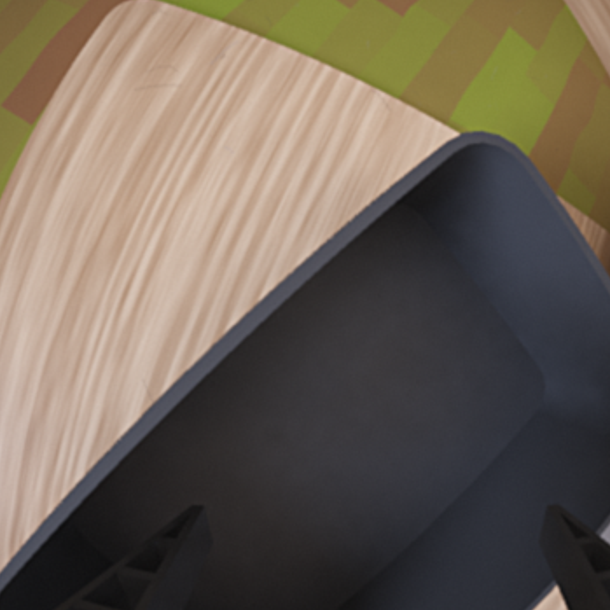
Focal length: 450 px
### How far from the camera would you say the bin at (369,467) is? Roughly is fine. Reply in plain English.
The bin at (369,467) appears at a camera distance of 151 mm.

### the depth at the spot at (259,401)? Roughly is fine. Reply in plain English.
The camera sees the spot at (259,401) at a depth of 147 mm.

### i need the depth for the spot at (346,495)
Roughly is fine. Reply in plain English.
Seen from the camera, the spot at (346,495) lies at a depth of 150 mm.

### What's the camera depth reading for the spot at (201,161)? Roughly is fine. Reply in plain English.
The depth of the spot at (201,161) is 148 mm.

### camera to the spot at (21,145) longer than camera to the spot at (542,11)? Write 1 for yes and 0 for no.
0

